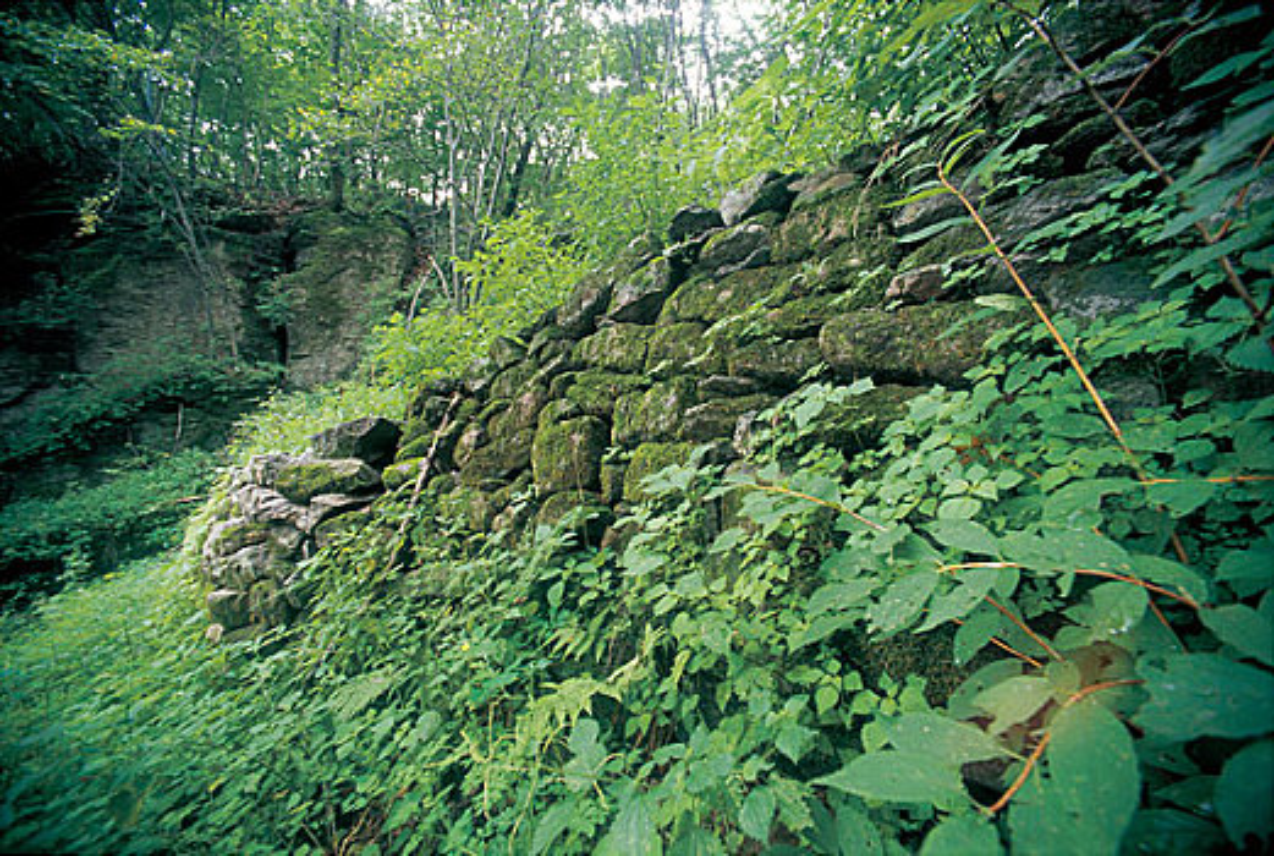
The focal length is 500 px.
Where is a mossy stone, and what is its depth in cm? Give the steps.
Location: (910, 343)
Edge pixels: (822, 348), (1018, 319)
Size in the image = sqrt((1018 - 822)^2 + (348 - 319)^2) = 198 px
Real size: about 49.1 cm
Depth = focal length * real size / size in the image = 500 * 49.1 / 198 = 124.0 cm
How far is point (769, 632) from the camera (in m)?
1.010
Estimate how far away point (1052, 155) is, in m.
1.196
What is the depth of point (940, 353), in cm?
118.0
